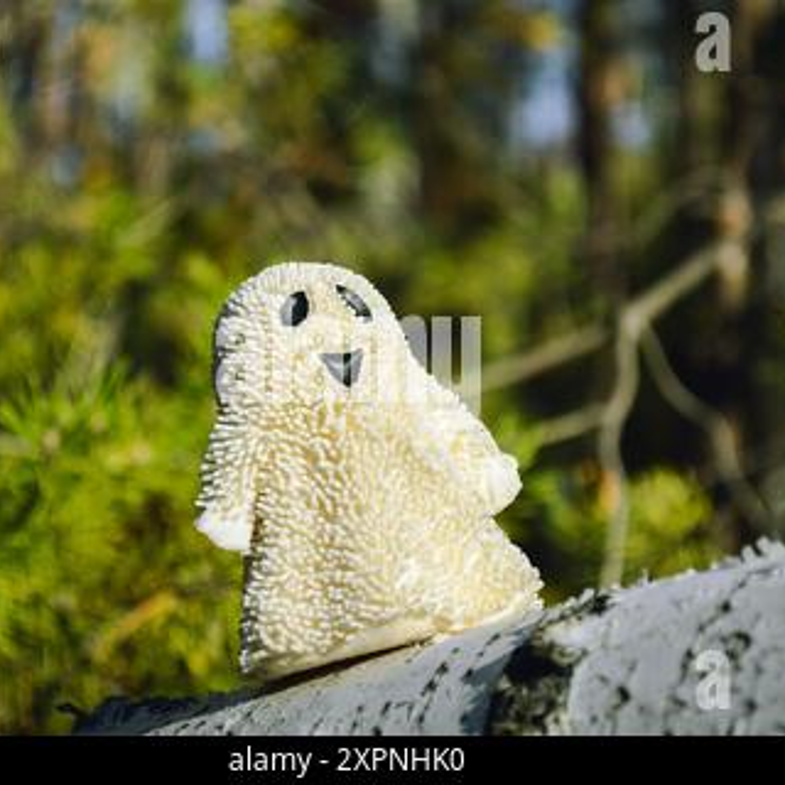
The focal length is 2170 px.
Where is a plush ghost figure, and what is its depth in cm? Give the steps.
Position in the image: (349, 479)
Edge pixels: (271, 268), (413, 641)
Size in the image = sqrt((413 - 271)**2 + (641 - 268)**2) = 399 px
Real size ~ 14.0 cm
Depth = focal length * real size / size in the image = 2170 * 14.0 / 399 = 76.1 cm
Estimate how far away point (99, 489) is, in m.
1.086
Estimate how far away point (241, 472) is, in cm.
76.8
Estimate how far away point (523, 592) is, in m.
0.771
